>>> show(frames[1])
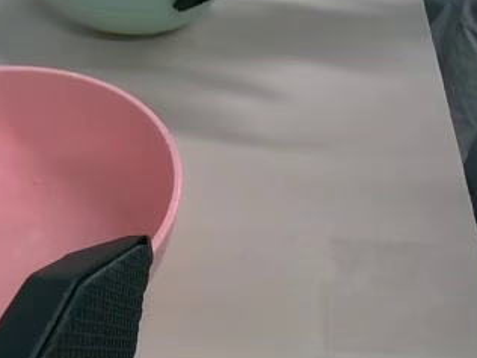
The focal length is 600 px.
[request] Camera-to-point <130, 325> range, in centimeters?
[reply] 9.3
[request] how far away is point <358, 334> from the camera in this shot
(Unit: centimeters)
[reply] 23.2
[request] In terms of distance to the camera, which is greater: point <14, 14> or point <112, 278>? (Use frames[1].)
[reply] point <14, 14>
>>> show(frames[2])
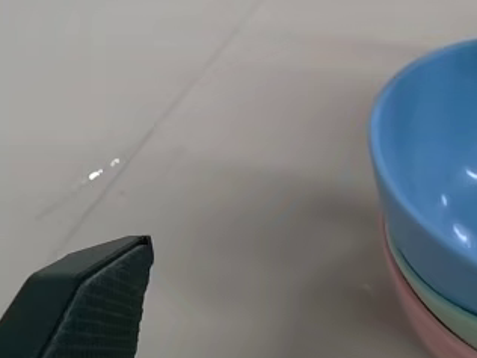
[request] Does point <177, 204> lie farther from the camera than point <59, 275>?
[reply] yes
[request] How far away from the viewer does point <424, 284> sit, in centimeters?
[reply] 17.7
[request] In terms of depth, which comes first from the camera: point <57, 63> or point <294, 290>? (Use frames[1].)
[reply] point <294, 290>
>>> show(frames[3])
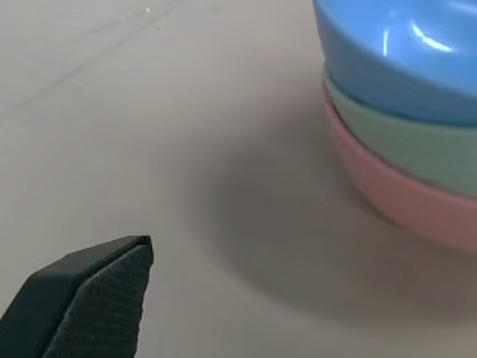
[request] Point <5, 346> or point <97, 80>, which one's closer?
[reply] point <5, 346>
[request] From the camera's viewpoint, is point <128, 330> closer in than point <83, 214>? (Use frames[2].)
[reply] yes
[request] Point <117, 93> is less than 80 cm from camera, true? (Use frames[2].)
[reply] yes
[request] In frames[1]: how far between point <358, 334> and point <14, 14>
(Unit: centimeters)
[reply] 28.6
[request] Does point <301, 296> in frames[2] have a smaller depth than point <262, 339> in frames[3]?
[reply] no
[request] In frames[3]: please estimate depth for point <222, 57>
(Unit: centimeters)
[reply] 34.4
